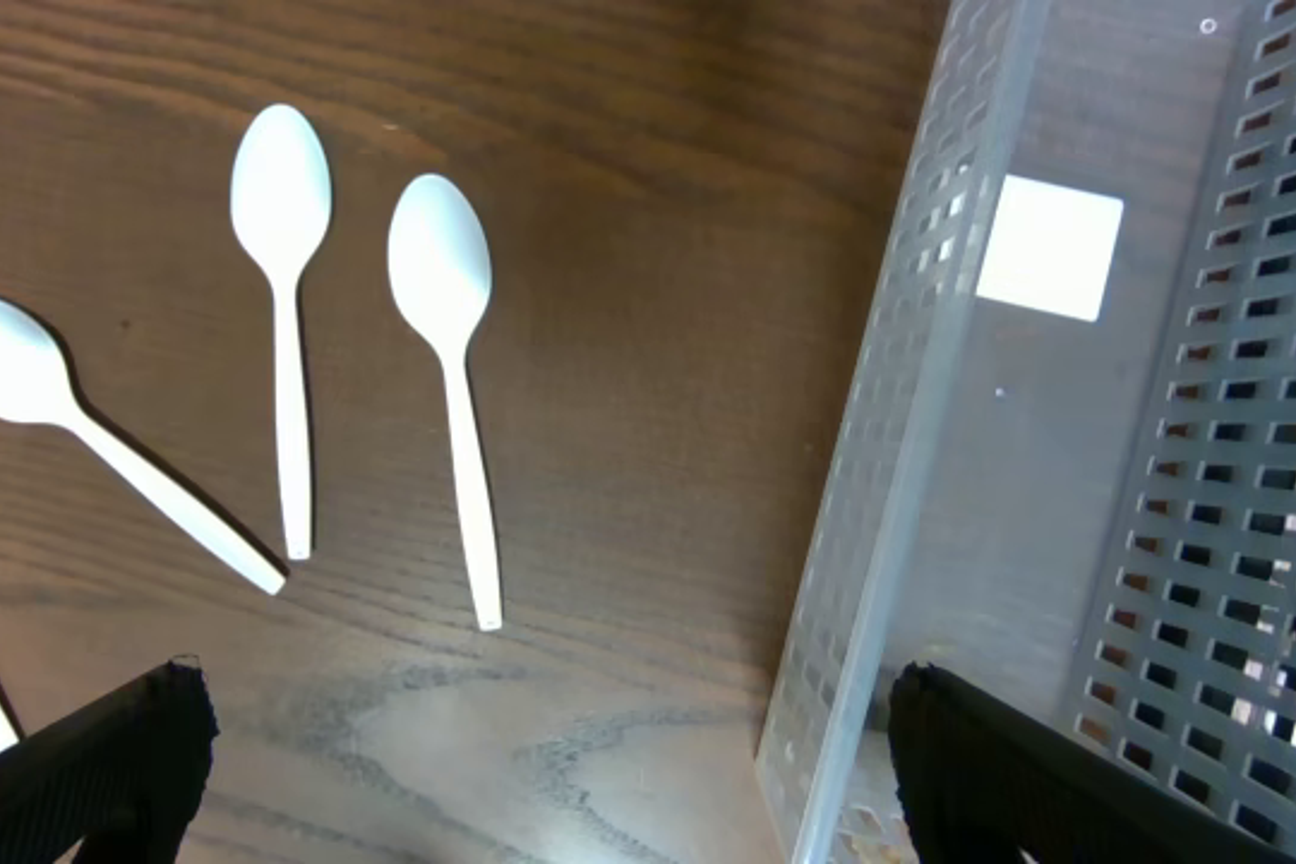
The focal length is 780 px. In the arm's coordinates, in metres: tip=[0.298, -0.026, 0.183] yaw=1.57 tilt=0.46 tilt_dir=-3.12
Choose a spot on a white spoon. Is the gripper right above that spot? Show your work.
White spoon: pixel (282, 188)
Spot straight below the gripper: (544, 525)
Offset right in the picture ≈ -0.097 m
Offset up in the picture ≈ 0.124 m
Picture right, in the arm's axes = (cos(yaw), sin(yaw)) = (cos(1.57), sin(1.57)) = (0.001, 1.000)
Picture up, in the arm's axes = (-sin(yaw), cos(yaw)) = (-1.000, 0.001)
Move = offset right × picture right + offset up × picture up = -0.097 × (0.001, 1.000) + 0.124 × (-1.000, 0.001) = (-0.124, -0.097) m
Goal = tip + move = (0.298, -0.026) + (-0.124, -0.097) = (0.174, -0.123) m
Distance to move = √((-0.124)² + (-0.097)²) = 0.157 m
Lined up (within 0.02 m)? 0.157 ≥ 0.02, so no
